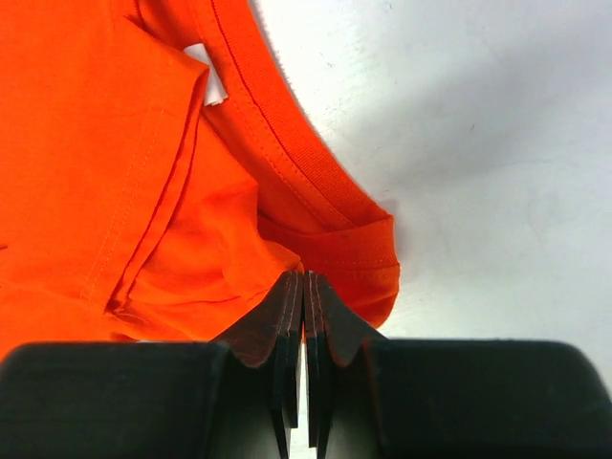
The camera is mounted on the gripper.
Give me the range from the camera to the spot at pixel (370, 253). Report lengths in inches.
7.4 in

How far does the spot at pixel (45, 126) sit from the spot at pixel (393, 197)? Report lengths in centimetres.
18.2 cm

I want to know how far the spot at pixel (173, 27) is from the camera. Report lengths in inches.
6.5 in

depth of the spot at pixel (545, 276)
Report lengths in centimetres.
19.4 cm

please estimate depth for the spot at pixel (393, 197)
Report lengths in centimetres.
18.7 cm

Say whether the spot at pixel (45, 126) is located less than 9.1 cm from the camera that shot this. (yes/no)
No

